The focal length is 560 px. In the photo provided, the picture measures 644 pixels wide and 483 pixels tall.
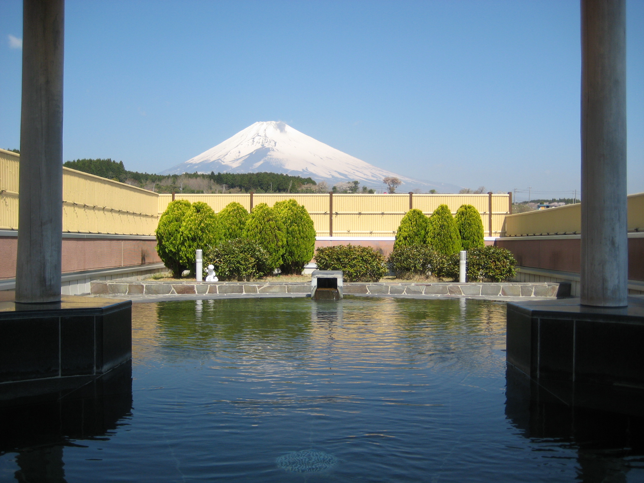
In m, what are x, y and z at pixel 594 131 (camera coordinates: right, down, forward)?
(2.85, -1.15, 5.89)

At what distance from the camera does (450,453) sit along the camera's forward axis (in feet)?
12.5

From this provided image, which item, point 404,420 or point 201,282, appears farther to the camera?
point 201,282

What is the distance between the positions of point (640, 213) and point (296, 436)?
419 inches

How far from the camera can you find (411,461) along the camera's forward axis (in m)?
3.64

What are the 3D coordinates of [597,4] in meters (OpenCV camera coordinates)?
(2.85, -2.45, 5.83)

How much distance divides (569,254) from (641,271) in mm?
4819

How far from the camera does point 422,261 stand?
18.6 m

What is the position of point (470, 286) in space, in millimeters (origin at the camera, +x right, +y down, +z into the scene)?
(4124, 1248, 15680)

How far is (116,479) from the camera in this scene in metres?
3.36

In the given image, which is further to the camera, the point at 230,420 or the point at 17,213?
the point at 17,213

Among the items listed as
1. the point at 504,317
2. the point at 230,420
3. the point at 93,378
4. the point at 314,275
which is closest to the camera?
the point at 230,420

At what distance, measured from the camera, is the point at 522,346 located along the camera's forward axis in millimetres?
5930

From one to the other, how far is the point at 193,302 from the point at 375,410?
9705 millimetres

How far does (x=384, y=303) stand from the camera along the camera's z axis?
13.6 m

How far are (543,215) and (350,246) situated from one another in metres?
6.78

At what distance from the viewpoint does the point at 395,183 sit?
236 feet

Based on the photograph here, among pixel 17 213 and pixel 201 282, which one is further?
pixel 201 282

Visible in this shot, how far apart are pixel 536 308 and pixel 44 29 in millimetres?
5891

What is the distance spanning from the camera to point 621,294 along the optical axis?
586cm

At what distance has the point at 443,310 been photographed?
11930 millimetres

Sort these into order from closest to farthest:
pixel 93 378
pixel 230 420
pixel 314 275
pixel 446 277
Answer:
pixel 230 420 → pixel 93 378 → pixel 314 275 → pixel 446 277

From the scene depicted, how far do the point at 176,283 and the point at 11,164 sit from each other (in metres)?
5.17
